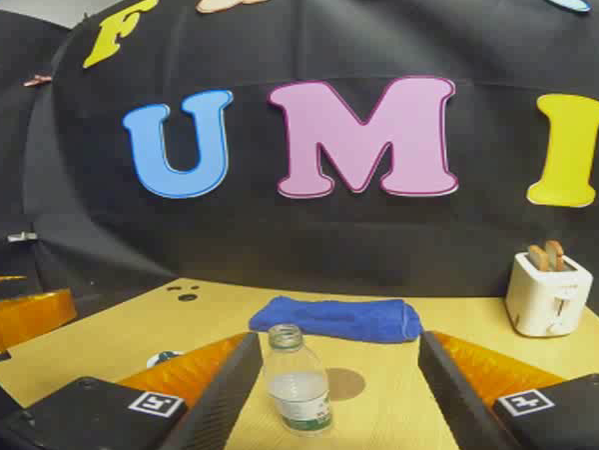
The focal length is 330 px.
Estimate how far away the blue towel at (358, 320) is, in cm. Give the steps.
Actual size ≈ 37.5 cm
Endpoints: (252, 317), (419, 322)
Size in the image = sqrt((419 - 252)^2 + (322 - 317)^2) = 167 px
Depth = focal length * actual size / size in the image = 330 * 37.5 / 167 = 74.1 cm
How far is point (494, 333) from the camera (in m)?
0.638
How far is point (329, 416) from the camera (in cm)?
37.4
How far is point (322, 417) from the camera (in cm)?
35.9
